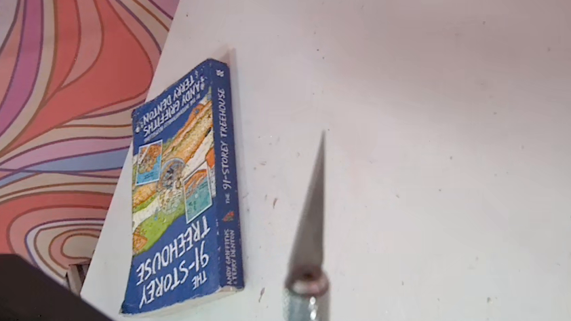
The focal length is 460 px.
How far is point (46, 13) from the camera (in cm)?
55.8
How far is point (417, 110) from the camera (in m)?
0.281
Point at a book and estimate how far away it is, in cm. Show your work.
Pixel: (187, 258)
Edge pixels: (168, 88), (183, 302)
Size in the image = sqrt((183 - 168)^2 + (302 - 88)^2) = 215 px
Physical size ≈ 19.5 cm
Distance from the camera = focal length * physical size / size in the image = 460 * 19.5 / 215 = 41.7 cm
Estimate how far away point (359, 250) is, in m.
0.289
